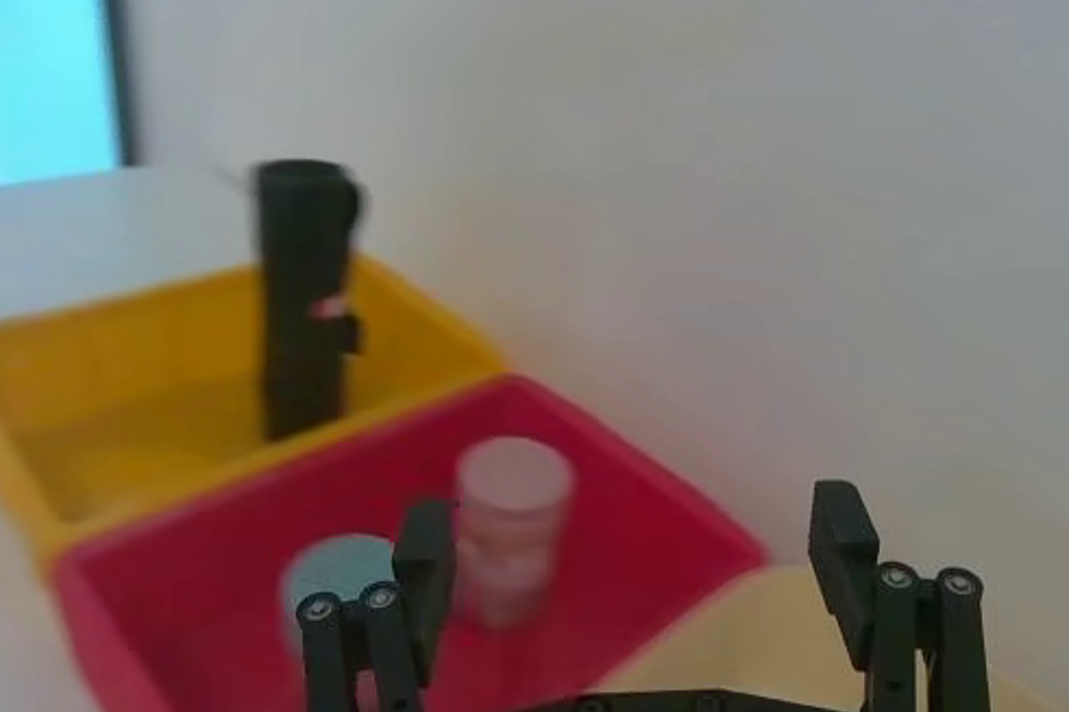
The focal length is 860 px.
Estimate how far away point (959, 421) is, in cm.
38.2
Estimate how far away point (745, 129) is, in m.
0.415
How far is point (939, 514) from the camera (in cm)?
40.1
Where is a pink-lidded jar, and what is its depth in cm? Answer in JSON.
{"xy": [514, 480], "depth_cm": 37.7}
